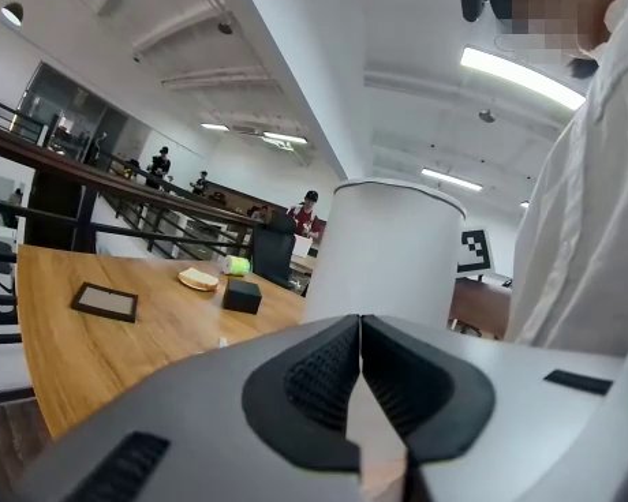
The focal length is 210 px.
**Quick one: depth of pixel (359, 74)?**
Approximately 2.161 m.

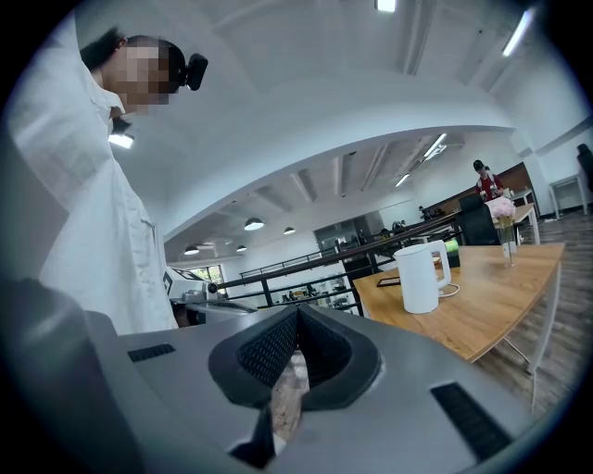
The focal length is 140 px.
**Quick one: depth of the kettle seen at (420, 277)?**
Approximately 0.398 m.

